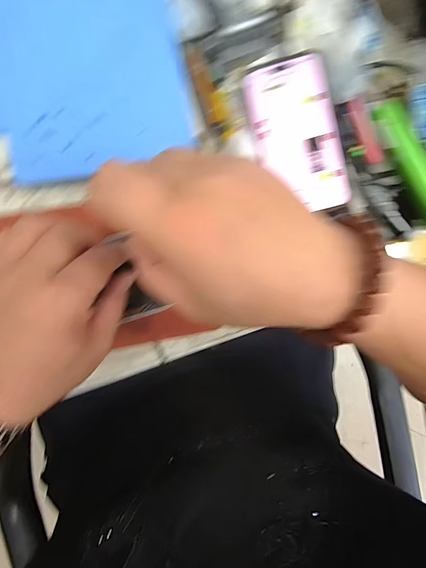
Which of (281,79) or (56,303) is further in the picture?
(281,79)

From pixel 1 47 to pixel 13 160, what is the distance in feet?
0.336

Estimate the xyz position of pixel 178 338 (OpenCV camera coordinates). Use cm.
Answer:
(-3.4, 5.5, 32.6)

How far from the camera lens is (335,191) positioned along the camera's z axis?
32.7 centimetres

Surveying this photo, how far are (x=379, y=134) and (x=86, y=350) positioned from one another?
362mm

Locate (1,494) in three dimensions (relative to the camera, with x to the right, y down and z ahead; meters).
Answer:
(-0.269, 0.268, 0.421)

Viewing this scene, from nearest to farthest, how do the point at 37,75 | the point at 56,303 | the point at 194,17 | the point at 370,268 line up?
the point at 370,268 → the point at 56,303 → the point at 37,75 → the point at 194,17

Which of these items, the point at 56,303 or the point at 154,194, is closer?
the point at 154,194

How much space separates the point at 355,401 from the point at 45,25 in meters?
0.623

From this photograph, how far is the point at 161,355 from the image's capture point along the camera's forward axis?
0.326 m

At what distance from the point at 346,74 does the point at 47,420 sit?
0.594 meters

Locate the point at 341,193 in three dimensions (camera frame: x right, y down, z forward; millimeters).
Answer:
(132, -94, 326)

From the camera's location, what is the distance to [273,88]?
1.065 feet

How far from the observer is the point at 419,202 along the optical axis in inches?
13.54

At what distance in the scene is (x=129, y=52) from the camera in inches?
12.47

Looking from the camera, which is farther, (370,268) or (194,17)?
(194,17)

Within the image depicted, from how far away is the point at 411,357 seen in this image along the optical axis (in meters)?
0.210

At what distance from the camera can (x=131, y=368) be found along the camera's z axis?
12.63 inches

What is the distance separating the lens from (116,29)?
31.6 cm

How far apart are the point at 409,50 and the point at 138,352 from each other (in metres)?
0.467

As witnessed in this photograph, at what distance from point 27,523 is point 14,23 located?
572 mm

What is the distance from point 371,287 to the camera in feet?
0.543

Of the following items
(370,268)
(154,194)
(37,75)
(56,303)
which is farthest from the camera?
(37,75)
